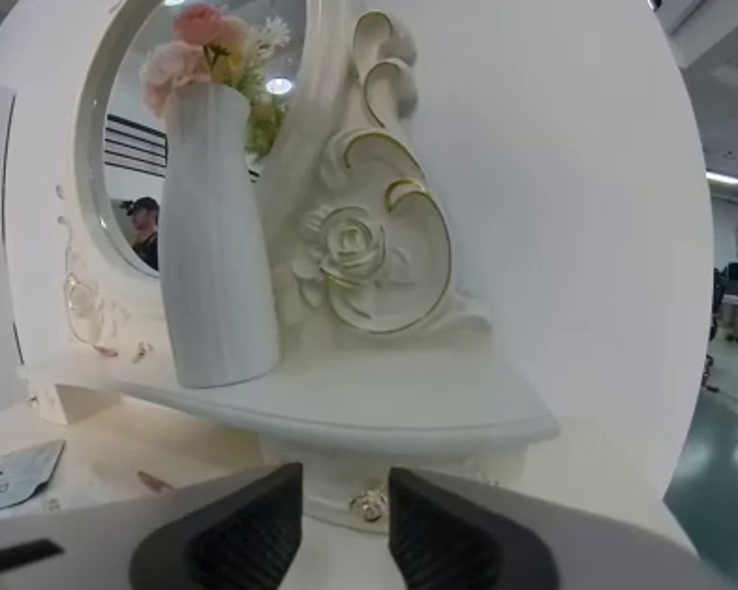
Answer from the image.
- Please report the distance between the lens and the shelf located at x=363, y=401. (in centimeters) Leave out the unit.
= 15.5
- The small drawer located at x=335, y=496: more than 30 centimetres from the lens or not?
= No
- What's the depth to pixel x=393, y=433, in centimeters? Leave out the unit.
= 12.1
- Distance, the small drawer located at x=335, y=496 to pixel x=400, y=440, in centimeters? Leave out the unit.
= 7.1
